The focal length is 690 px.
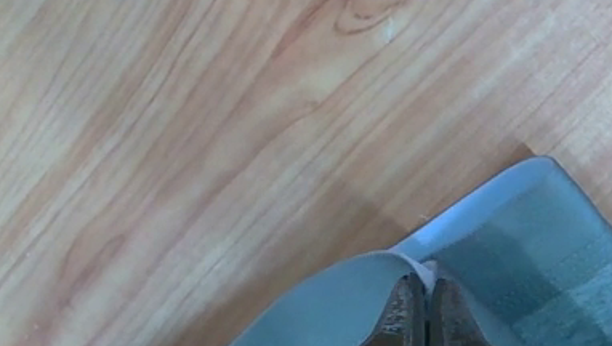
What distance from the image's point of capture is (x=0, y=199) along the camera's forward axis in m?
0.196

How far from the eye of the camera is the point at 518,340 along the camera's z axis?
0.190 m

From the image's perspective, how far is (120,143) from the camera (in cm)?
18.9

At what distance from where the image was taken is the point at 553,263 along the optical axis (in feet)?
0.599

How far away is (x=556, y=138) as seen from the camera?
0.177m

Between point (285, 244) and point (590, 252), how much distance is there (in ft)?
0.275

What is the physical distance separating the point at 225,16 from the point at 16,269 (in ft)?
0.291

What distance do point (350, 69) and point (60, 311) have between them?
10.4cm

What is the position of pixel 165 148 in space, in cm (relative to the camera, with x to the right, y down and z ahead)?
(-3.5, -0.6, 18.8)

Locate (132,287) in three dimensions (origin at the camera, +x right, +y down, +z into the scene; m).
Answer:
(-0.046, 0.032, 0.199)

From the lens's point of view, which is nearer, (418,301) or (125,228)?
(418,301)

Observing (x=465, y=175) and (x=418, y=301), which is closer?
(x=418, y=301)

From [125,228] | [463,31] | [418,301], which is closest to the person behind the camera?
[418,301]

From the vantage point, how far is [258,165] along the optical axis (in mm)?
187

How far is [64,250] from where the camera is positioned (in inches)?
7.79

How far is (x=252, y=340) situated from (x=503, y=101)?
0.314ft

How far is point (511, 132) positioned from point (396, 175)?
0.033 meters

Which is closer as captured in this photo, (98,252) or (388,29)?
(388,29)

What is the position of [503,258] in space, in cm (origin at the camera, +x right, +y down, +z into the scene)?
(5.5, 2.4, 18.4)

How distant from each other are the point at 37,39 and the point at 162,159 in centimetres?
4.0

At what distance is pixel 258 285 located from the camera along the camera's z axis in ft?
0.643

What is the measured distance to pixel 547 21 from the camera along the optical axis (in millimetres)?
170

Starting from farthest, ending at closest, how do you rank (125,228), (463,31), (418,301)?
(125,228)
(463,31)
(418,301)
